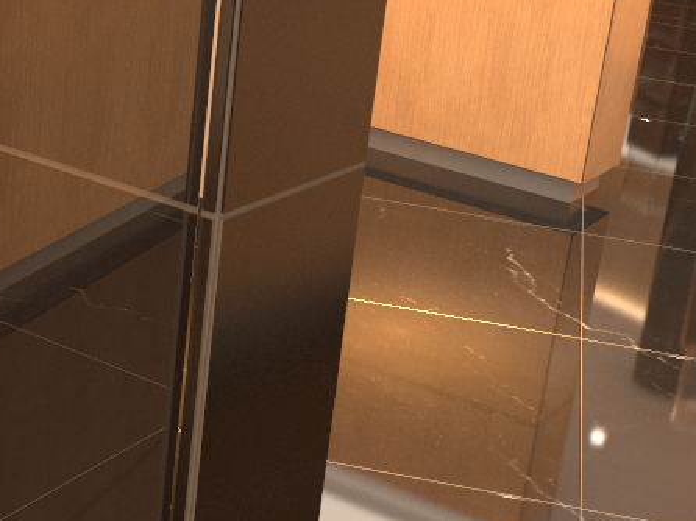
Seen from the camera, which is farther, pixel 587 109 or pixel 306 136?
pixel 587 109

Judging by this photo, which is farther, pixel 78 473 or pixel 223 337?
pixel 223 337

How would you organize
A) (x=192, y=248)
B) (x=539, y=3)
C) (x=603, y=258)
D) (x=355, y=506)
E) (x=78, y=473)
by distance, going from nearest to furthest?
(x=78, y=473), (x=192, y=248), (x=355, y=506), (x=603, y=258), (x=539, y=3)

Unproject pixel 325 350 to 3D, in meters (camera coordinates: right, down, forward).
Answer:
(-0.04, 0.15, 2.27)

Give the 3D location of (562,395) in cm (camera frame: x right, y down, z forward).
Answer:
(57, 36, 369)

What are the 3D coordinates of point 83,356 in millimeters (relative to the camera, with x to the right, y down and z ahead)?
(-313, 113, 1653)

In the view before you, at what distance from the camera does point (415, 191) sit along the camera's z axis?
523cm

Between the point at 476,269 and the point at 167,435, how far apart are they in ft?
8.70

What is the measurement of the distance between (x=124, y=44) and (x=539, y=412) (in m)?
2.24

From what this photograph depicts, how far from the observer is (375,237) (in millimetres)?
4682

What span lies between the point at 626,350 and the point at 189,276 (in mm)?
2379

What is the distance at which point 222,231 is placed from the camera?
1.89m

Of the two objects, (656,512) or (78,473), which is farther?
(656,512)

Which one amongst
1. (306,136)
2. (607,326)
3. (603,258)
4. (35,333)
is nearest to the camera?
(35,333)

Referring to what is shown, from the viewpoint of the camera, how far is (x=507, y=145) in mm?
5341

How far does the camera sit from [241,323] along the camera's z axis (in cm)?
201

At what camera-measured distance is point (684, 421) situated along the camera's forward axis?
11.9 ft

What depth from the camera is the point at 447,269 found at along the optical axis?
4.48 m

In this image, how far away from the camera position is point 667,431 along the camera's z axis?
356cm

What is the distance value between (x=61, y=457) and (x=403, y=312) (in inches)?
97.9

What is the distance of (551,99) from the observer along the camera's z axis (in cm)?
520

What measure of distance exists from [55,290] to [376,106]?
162 inches

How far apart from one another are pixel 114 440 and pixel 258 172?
42cm
